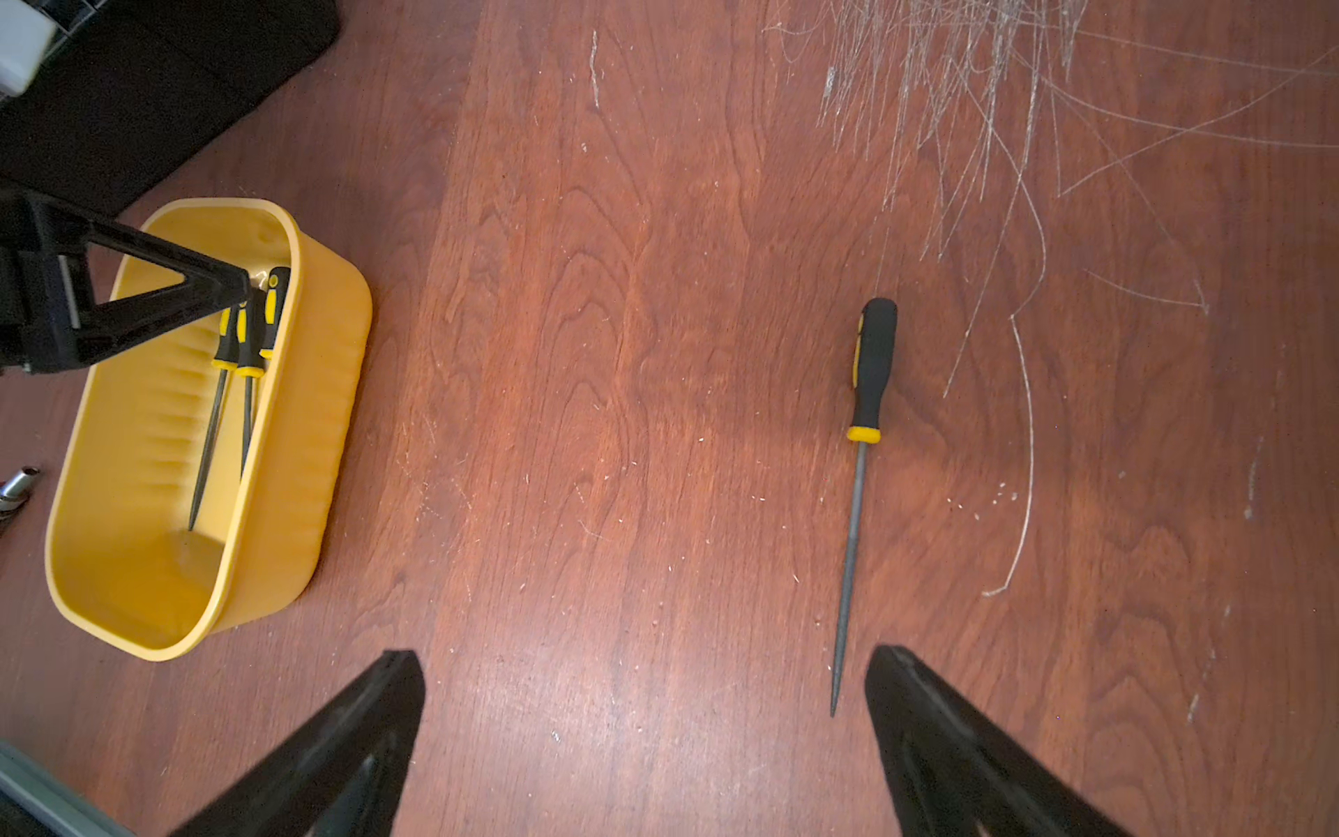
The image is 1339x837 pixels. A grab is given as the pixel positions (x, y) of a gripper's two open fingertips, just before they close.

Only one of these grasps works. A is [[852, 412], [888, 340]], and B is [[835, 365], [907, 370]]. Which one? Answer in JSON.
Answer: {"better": "B", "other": "too_narrow"}

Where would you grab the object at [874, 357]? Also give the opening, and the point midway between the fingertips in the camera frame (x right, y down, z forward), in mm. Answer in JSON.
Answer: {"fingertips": [[829, 372], [911, 381]], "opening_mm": 36, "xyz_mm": [104, -15, 220]}

